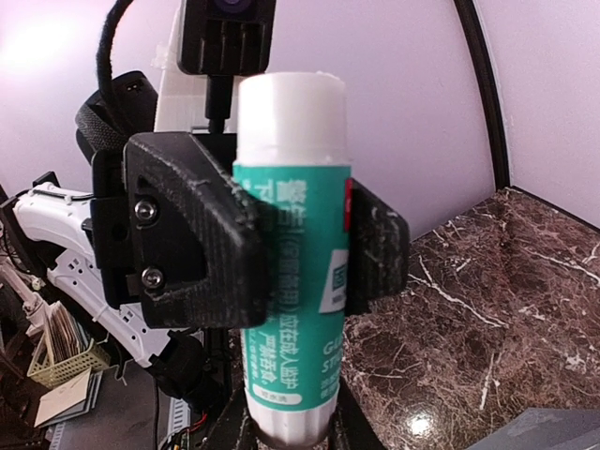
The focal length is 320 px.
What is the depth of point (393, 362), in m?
0.416
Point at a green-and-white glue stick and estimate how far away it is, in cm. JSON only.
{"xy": [292, 164], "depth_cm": 5.4}
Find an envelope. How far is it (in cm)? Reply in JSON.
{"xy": [69, 394], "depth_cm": 56.5}
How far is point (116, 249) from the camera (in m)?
0.113
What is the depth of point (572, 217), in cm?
45.8
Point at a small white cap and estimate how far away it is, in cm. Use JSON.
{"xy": [291, 112], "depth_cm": 5.2}
